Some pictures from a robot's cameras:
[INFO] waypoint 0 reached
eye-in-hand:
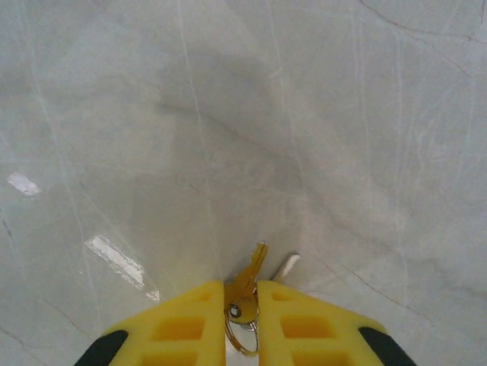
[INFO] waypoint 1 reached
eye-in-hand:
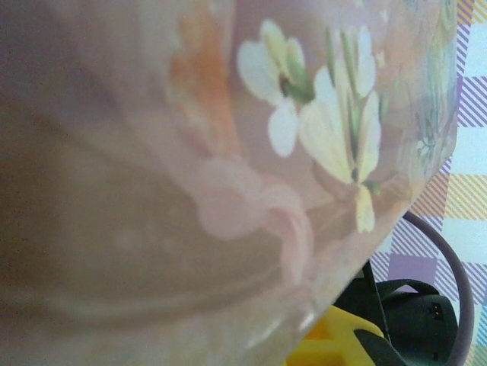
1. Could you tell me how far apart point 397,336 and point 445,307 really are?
approx. 40 millimetres
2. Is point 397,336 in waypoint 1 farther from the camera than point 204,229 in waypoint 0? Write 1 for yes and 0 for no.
1
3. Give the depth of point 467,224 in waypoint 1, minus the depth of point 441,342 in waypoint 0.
467 millimetres
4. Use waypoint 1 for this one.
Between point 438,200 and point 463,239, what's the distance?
approx. 91 millimetres
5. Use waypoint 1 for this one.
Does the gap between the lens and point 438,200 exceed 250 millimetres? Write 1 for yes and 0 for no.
1
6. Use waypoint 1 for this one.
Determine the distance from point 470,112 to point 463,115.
approx. 11 millimetres
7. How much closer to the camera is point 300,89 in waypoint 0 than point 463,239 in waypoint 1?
502 millimetres
